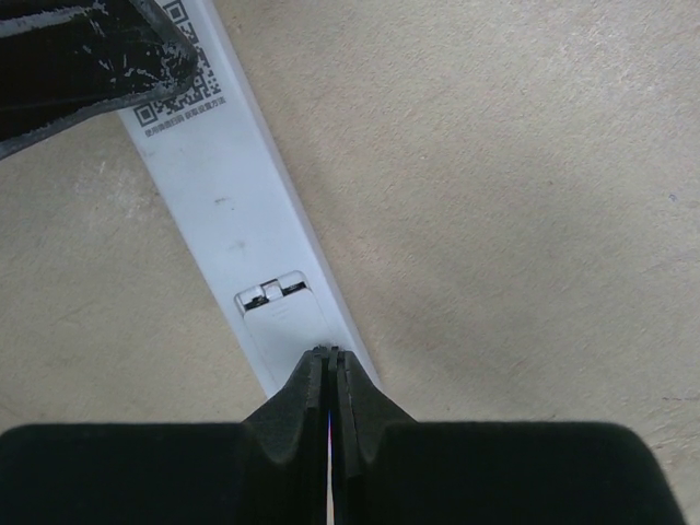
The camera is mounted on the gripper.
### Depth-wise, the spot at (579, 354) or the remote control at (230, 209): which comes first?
remote control at (230, 209)

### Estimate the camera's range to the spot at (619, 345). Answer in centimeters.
17.8

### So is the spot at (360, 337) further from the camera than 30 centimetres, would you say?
No.

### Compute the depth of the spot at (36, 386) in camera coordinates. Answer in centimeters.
18.0

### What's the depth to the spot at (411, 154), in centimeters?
15.7

